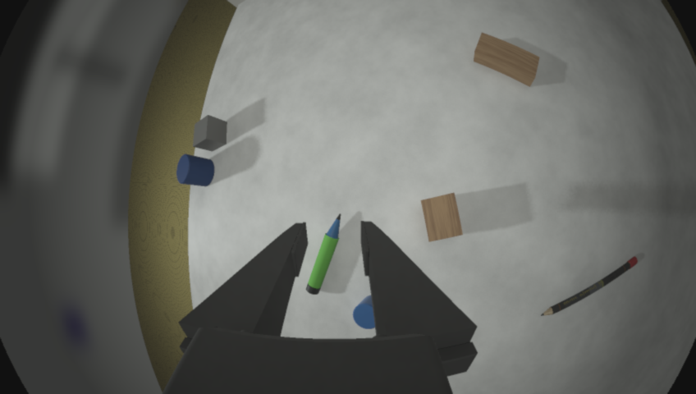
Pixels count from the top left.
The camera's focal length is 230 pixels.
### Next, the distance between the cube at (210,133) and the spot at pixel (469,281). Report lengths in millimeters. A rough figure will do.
378

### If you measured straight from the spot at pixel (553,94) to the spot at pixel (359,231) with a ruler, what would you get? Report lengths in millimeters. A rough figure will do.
257

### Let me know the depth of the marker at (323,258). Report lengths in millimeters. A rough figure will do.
230

